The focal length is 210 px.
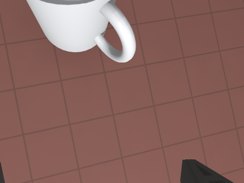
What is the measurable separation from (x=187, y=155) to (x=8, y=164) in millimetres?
190

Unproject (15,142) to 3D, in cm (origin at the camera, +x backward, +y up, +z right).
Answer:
(-20.3, -5.1, -10.7)

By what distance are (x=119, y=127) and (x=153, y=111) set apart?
0.04m

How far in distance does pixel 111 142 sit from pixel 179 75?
109 mm

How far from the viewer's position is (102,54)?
22.5 cm

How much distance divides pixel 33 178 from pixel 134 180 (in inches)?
4.15

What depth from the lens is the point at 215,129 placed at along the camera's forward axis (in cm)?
24.6

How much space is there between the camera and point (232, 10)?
25.9 centimetres

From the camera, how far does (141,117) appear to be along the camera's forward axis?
23.0 centimetres

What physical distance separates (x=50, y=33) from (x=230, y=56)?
20.8 centimetres

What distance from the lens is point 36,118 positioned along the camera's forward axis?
0.682 ft

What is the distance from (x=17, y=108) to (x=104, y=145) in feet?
0.32

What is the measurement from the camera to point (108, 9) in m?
0.13

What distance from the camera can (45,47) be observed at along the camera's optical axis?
0.21 metres

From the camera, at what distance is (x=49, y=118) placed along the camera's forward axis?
0.21 meters

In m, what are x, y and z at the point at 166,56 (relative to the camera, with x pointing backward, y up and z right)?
(-0.239, 0.040, 0.051)

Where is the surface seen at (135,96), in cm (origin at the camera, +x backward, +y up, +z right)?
(-23.0, -0.5, 1.4)

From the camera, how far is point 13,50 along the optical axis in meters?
0.21
